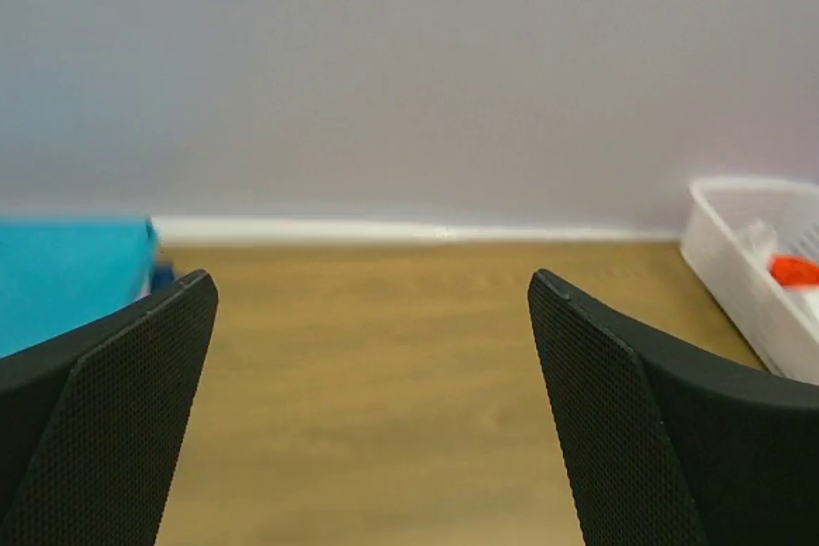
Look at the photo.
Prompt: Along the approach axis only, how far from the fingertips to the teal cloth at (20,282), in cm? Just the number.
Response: 16.3

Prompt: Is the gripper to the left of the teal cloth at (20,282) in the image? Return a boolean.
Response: False

